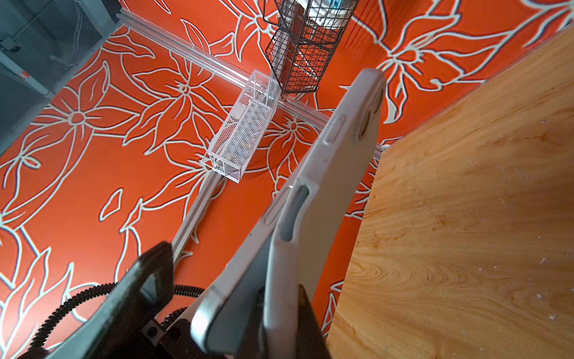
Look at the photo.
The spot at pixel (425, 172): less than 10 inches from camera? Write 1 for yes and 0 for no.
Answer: 0
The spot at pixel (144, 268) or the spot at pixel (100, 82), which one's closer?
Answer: The spot at pixel (144, 268).
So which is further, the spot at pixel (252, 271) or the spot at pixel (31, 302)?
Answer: The spot at pixel (31, 302).
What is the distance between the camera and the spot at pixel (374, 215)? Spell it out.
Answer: Twenty-four inches.
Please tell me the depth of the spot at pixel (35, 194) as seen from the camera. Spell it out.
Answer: Twenty-three inches.
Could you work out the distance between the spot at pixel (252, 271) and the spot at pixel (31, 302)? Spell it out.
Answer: Thirty inches.
